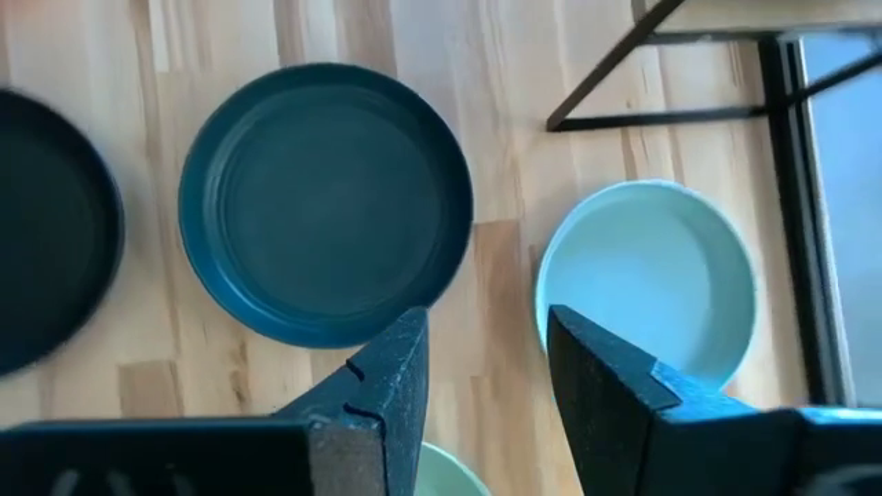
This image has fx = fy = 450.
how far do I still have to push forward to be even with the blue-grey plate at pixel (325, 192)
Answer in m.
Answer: roughly 0.227 m
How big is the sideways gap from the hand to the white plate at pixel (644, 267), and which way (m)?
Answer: right by 0.150 m
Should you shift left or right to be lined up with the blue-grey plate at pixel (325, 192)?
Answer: left
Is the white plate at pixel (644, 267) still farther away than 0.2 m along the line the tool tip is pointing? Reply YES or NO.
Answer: YES
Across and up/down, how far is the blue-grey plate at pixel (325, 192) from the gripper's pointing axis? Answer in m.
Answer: left by 0.102 m and down by 0.021 m
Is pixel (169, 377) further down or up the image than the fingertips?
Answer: down
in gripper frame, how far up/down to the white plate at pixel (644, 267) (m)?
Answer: down by 0.089 m
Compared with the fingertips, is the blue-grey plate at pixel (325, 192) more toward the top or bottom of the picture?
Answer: top
